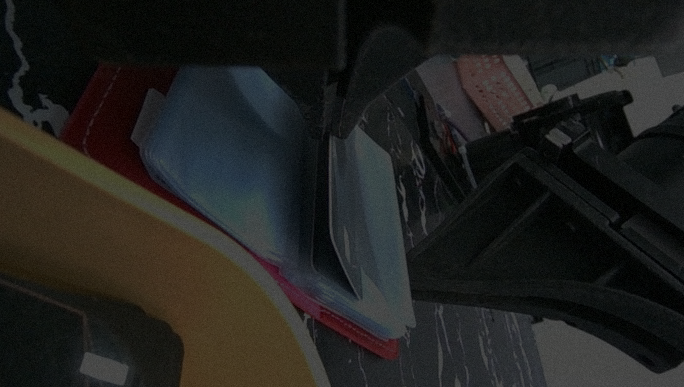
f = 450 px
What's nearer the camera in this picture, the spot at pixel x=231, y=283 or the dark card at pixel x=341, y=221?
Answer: spot at pixel x=231, y=283
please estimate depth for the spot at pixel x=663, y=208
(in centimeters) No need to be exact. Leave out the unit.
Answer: 18
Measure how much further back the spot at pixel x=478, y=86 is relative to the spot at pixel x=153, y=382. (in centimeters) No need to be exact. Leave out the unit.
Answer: 73
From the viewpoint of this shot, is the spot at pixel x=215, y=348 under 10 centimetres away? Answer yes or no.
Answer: Yes
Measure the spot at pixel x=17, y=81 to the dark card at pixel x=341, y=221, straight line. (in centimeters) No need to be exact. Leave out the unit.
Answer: 10
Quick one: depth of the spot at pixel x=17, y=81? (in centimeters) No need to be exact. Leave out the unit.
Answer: 9
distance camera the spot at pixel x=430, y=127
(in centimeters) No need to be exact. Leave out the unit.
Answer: 41
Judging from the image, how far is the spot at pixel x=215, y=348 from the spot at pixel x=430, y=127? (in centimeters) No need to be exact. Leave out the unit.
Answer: 36
